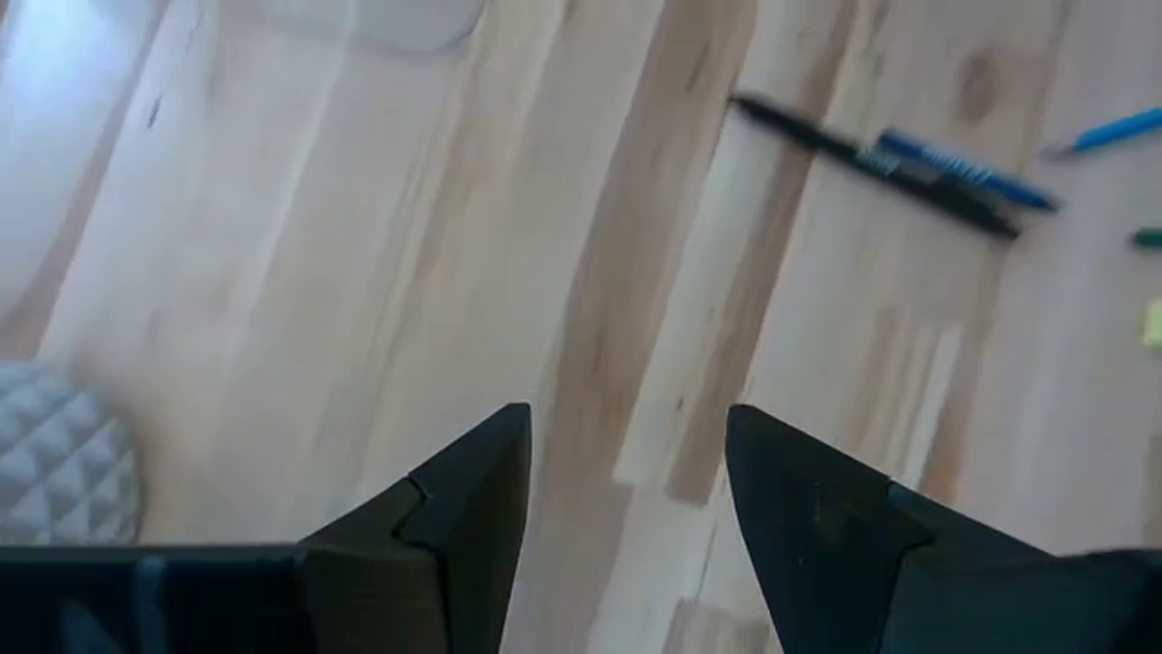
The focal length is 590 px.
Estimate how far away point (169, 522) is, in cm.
25.9
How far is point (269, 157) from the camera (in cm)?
26.8
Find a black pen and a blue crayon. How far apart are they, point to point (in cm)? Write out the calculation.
Black pen: at (934, 189), depth ≈ 26.2 cm
Blue crayon: at (974, 173), depth ≈ 26.3 cm
Offset across the image ≈ 2.0 cm
Depth offset = 26.3 − 26.2 = 0.1 cm
Distance = √(offset across the image² + depth offset²) = √(2.0² + 0.1²) = 2.0 cm
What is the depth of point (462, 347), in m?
0.26
